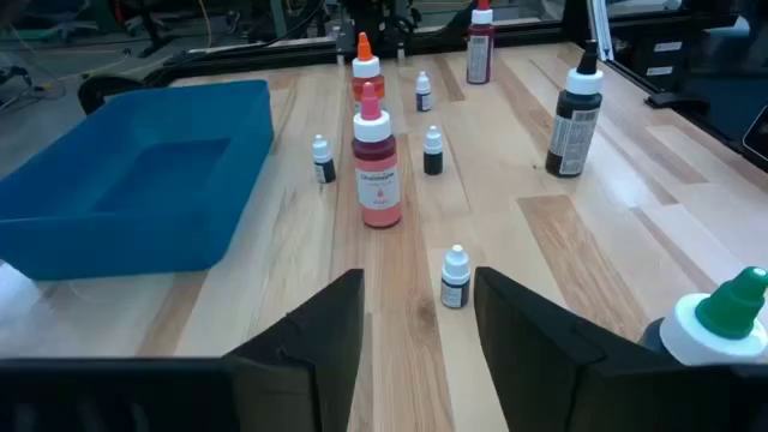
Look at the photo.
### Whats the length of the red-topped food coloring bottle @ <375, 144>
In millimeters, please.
Roughly 119 millimetres

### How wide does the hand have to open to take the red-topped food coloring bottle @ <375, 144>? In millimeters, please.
Roughly 30 millimetres

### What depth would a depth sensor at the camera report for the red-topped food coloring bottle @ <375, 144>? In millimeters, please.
Roughly 289 millimetres

